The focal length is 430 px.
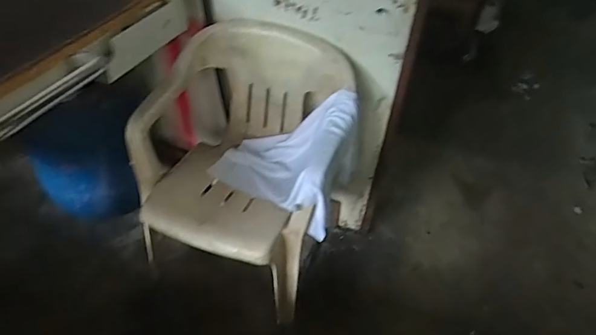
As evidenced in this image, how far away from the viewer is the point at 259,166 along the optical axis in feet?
4.414

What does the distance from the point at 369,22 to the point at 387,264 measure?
88.6cm

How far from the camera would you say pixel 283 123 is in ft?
4.415

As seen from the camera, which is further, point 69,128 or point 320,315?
point 320,315

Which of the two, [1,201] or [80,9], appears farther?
[1,201]

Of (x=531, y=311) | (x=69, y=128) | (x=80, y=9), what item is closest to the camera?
(x=80, y=9)

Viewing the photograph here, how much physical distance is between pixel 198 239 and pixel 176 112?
25.02 inches

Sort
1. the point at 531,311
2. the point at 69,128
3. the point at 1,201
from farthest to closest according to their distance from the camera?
the point at 1,201 → the point at 531,311 → the point at 69,128

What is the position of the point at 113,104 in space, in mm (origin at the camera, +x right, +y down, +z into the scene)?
(-587, -199, 1358)

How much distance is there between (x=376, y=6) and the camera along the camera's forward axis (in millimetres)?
1116

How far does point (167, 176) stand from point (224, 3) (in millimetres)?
536

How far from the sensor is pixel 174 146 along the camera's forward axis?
1.675 metres

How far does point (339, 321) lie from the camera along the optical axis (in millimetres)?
1524

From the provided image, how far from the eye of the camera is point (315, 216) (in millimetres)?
1089

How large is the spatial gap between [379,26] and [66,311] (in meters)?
1.315

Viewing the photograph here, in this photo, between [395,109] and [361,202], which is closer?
[395,109]

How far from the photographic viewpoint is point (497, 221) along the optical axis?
1.660 metres

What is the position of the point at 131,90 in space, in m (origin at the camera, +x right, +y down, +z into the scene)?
(-0.531, -0.246, 1.362)

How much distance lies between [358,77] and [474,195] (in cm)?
82.4

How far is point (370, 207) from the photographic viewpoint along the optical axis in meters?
1.587

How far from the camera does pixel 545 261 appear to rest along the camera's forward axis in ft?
5.151

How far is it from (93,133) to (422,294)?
1.243 m

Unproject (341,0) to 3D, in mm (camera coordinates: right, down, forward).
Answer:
(116, -443, 1136)
